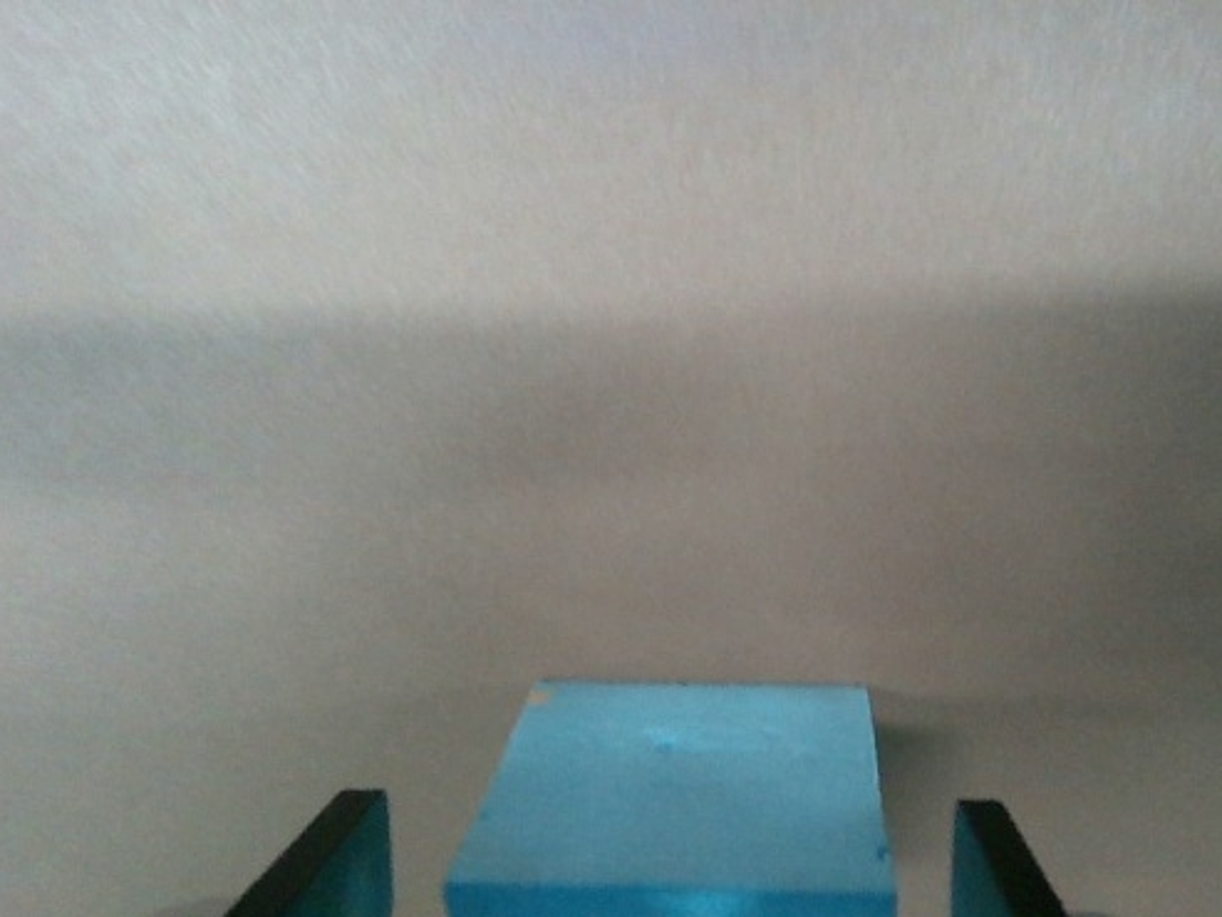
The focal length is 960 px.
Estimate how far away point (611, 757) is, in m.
0.155
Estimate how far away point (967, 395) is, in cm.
16.2
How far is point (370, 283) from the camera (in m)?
0.159
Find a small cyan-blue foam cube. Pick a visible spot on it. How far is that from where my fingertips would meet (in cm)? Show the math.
Where the fingertips would meet: at (673, 849), depth: about 16.4 cm
Small cyan-blue foam cube: at (672, 886), depth: about 12.5 cm
Ahead = object depth - fingertip depth = 12.5 - 16.4 = -3.9 cm
Right of the fingertips: about 0.2 cm
Down from the fingertips: about -1.0 cm
Distance = sqrt(ahead^2 + right^2 + down^2) = sqrt((-3.9)^2 + 0.2^2 + (-1.0)^2) = 4.0 cm
